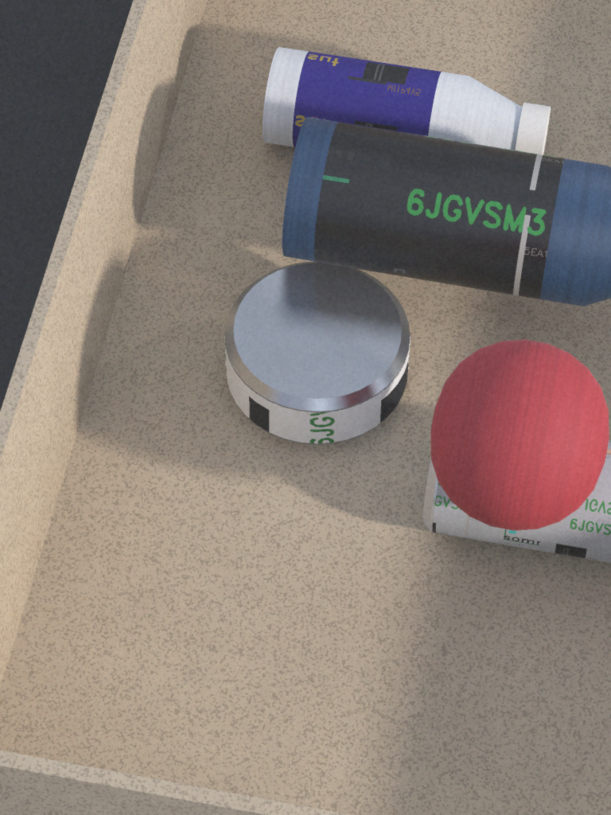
- I want to know how far pixel (288, 300) is from the camera. (in m)
= 1.189
- So how far away from us is the bottle @ (394, 102) in this picture (m)?
= 1.245
- camera to the can @ (317, 352) distance pls
(in m)
= 1.172
- Find the depth of pixel (17, 263). (in m)
= 1.248
- Please tell me the depth of pixel (605, 380) as seen from the camera. (in m)
= 1.207
